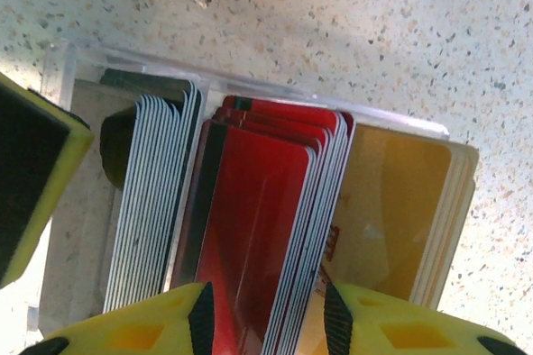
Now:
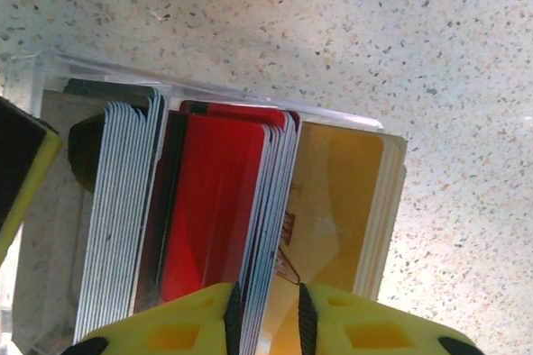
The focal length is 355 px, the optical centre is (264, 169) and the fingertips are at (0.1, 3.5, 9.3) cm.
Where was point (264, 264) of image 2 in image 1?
[304, 282]
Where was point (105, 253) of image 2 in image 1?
[132, 258]
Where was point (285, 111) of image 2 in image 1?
[336, 112]
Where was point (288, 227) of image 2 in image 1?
[331, 241]
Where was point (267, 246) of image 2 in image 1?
[308, 263]
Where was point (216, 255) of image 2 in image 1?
[252, 268]
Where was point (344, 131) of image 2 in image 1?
[403, 136]
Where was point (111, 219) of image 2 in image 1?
[139, 222]
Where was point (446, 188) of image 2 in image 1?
[510, 195]
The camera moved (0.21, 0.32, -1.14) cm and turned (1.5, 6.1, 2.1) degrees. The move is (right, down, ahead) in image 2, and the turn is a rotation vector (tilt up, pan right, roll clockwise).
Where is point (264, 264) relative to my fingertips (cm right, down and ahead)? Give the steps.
Same point in image 1: (304, 282)
Lens distortion: small
Corrected for the turn = (304, 282) rotated by (-1.5, -6.1, -2.1) degrees = (271, 291)
Parallax in y = 291 - 264 = 27 px
Pixels from centre = 291 - 169 = 122 px
Depth = (focal length * move down - pixels from centre * move ahead) / parallax = (355 * 0.32 - 122 * (-1.14)) / 27 = (113.6 - (-139.08)) / 27 = 252.68 / 27 = 9.4 cm
Right of the camera = (x - centre x) * depth / focal length = (264 - 264) * 9.4 / 355 = 0.0 cm
Down from the camera = (y - centre y) * depth / focal length = (264 - 169) * 9.4 / 355 = 2.5 cm
From the fingertips = (right, down, depth) - fingertips = (0.0, 2.5, 9.4) - (0.1, 3.5, 9.3) = (-0.1, -1.0, 0.1) cm
Between the fingers? yes
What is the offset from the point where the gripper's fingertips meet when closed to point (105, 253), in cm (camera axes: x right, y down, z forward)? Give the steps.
Same point in image 1: (132, 258)
Lens distortion: small
Corrected for the turn = (132, 258) rotated by (-1.5, -6.1, -2.1) degrees = (90, 278)
Parallax in y = 278 - 253 = 25 px
Pixels from centre = 278 - 169 = 109 px
Depth = (focal length * move down - pixels from centre * move ahead) / parallax = (355 * 0.32 - 109 * (-1.14)) / 25 = (113.6 - (-124.26)) / 25 = 237.86 / 25 = 9.5 cm
Right of the camera = (x - centre x) * depth / focal length = (105 - 264) * 9.5 / 355 = -4.3 cm
Down from the camera = (y - centre y) * depth / focal length = (253 - 169) * 9.5 / 355 = 2.2 cm
From the fingertips = (right, down, depth) - fingertips = (-4.3, 2.2, 9.5) - (0.1, 3.5, 9.3) = (-4.4, -1.3, 0.2) cm
Between the fingers? maybe
